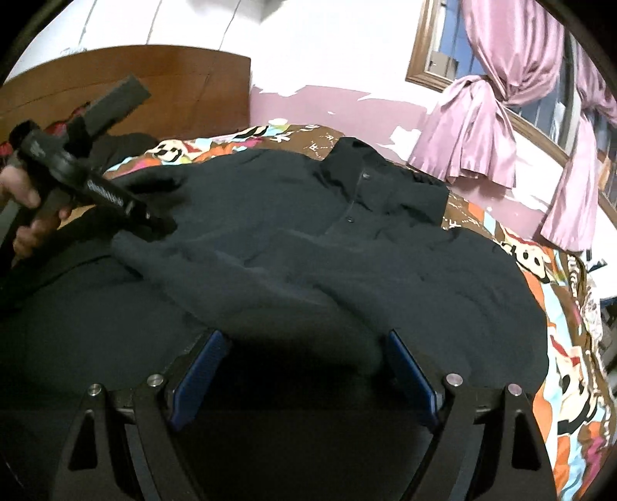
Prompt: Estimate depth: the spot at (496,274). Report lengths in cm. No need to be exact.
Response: Approximately 24 centimeters.

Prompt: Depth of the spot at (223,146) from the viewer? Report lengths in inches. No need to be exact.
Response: Approximately 28 inches.

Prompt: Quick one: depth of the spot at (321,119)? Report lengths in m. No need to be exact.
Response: Approximately 1.05 meters.

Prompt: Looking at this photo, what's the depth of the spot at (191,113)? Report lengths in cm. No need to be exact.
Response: Approximately 84 centimeters.

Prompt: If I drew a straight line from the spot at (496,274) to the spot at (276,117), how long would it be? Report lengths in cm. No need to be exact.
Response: Approximately 134 centimeters.

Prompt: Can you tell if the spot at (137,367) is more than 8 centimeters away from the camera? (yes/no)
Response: Yes.

